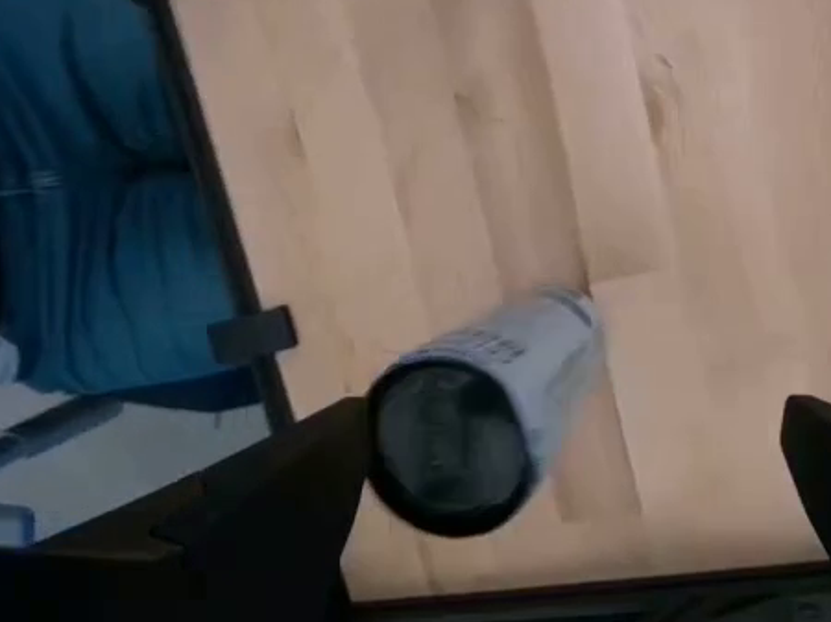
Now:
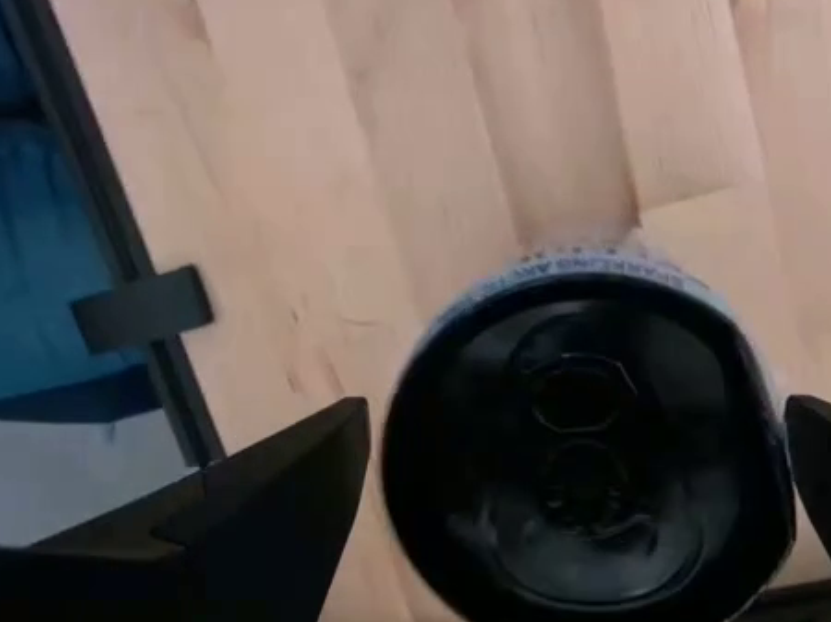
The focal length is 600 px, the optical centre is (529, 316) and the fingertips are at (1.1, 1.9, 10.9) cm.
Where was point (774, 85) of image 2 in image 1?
[686, 201]
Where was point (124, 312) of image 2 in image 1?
[240, 335]
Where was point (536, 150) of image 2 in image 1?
[519, 239]
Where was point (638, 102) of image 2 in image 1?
[589, 209]
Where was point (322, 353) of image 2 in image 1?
[368, 371]
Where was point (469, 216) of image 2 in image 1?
[472, 283]
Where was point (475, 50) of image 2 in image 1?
[478, 169]
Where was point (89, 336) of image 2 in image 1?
[216, 350]
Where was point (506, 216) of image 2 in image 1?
[497, 284]
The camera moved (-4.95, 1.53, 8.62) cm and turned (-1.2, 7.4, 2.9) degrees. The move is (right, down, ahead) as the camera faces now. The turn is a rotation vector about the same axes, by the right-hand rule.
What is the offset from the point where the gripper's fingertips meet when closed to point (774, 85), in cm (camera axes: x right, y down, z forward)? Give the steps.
Same point in image 1: (686, 201)
Lens distortion: small
Without the rotation = (686, 201) rotated by (1.2, -7.4, -2.9) degrees = (600, 185)
Disparity in x = 600 − 774 = -174 px
Pixels from centre = 600 − 529 = 71 px
Depth = (focal length × move right − pixels from centre × move ahead) ÷ disparity = (600 × (-4.95) − 71 × 8.62) ÷ (-174) = (-2970 − 612.02) ÷ (-174) = -3582.02 ÷ (-174) = 20.6 cm
Right of the camera = (x − centre x) × depth ÷ focal length = (774 − 529) × 20.6 ÷ 600 = 8.4 cm
Down from the camera = (y − centre y) × depth ÷ focal length = (85 − 316) × 20.6 ÷ 600 = -7.9 cm
From the fingertips = (right, down, depth) − fingertips = (8.4, -7.9, 20.6) − (1.1, 1.9, 10.9) = (7.3, -9.8, 9.7) cm
Would closing now pinch that exact spot? no
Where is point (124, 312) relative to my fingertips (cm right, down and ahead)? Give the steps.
Same point in image 1: (240, 335)
Lens distortion: small
Without the rotation = (240, 335) rotated by (1.2, -7.4, -2.9) degrees = (139, 341)
Disparity in y = 341 − 312 = 29 px
Pixels from centre = 341 − 316 = 25 px
Depth = (focal length × move down − pixels from centre × move ahead) ÷ disparity = (600 × 1.53 − 25 × 8.62) ÷ 29 = (918 − 215.5) ÷ 29 = 702.5 ÷ 29 = 24.2 cm
Right of the camera ≈ -16.5 cm
Down from the camera ≈ -0.1 cm
From the fingertips = (right, down, depth) − fingertips = (-16.5, -0.1, 24.2) − (1.1, 1.9, 10.9) = (-17.6, -2.0, 13.3) cm
Would closing now pinch that exact spot? no
